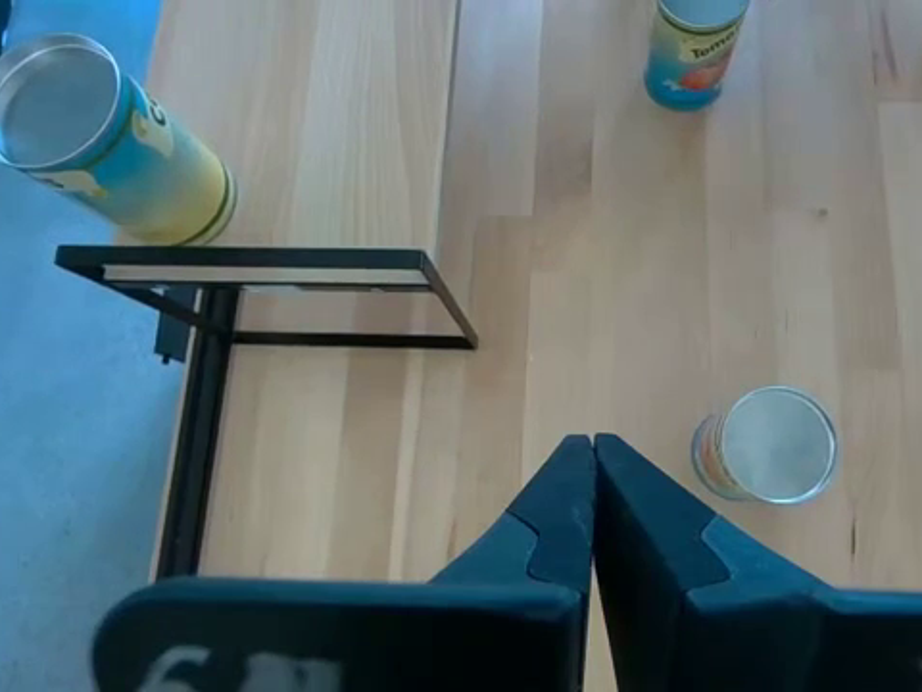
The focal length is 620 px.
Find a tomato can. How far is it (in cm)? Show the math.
Location: (680, 39)
Edge pixels: (651, 45), (729, 57)
Size in pixels = sqrt((729 - 651)**2 + (57 - 45)**2) = 79 px
Physical size ~ 5.9 cm
Distance = focal length * physical size / size in pixels = 620 * 5.9 / 79 = 46.3 cm
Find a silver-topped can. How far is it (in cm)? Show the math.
Location: (70, 123)
Edge pixels: (77, 198), (141, 86)
Size in pixels = sqrt((141 - 77)**2 + (198 - 86)**2) = 129 px
Physical size ~ 6.1 cm
Distance = focal length * physical size / size in pixels = 620 * 6.1 / 129 = 29.3 cm
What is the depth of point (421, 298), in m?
0.50
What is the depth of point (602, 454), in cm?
9.6
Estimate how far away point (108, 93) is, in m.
0.28
